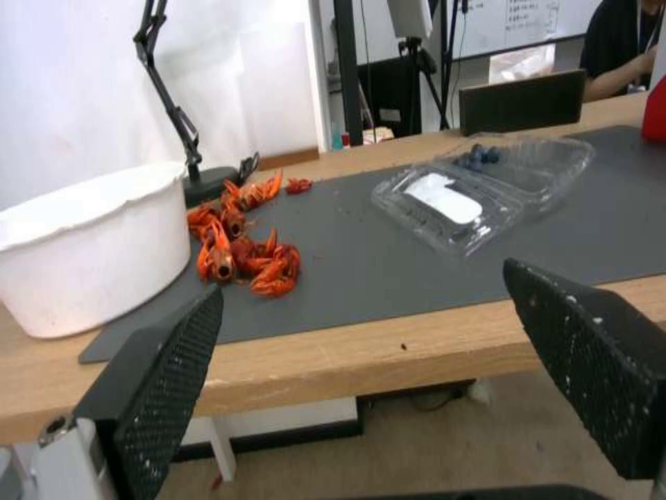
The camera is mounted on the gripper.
Input: Of the two, the spot at <499, 33> and the spot at <150, 426>, which one is farther back? Tell me briefly.
Output: Probably the spot at <499, 33>.
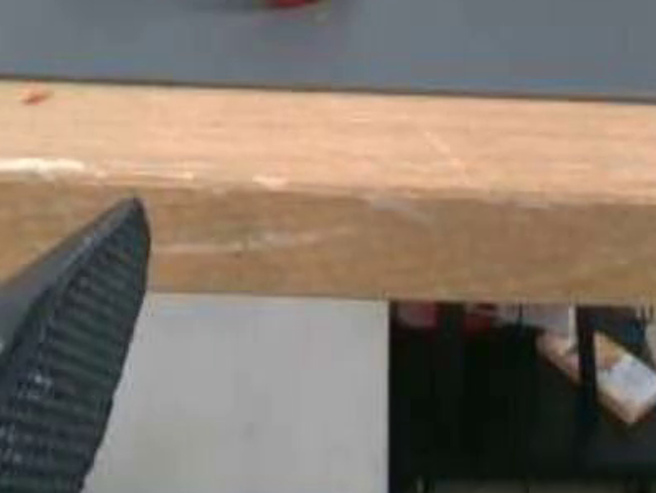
Input: Of the two, the spot at <239, 96> and the spot at <2, 337>, which one is farther back? Tell me briefly.
Output: Probably the spot at <239, 96>.
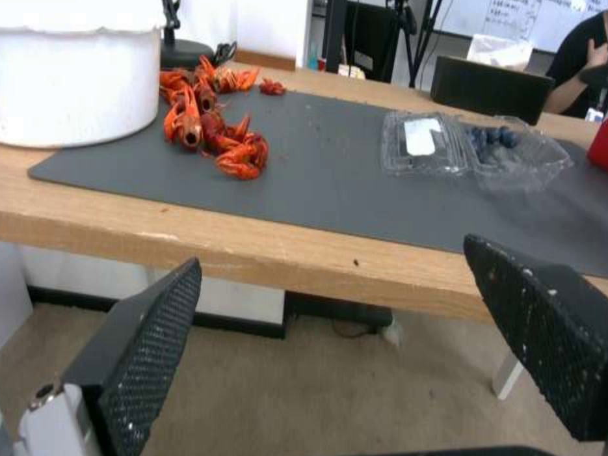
Input: Of the two, the spot at <292, 378> and the spot at <354, 214>, which one is farther back? Tell me briefly.
Output: Probably the spot at <292, 378>.
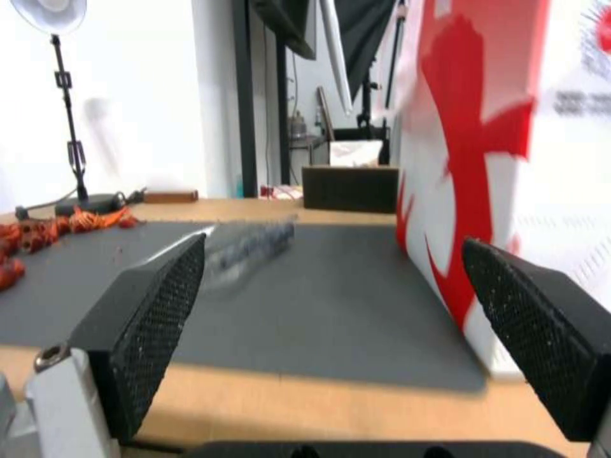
Input: Of the two, the spot at <533, 25> and the spot at <481, 210>, which one is farther back? Tell me briefly.
Output: Probably the spot at <481, 210>.
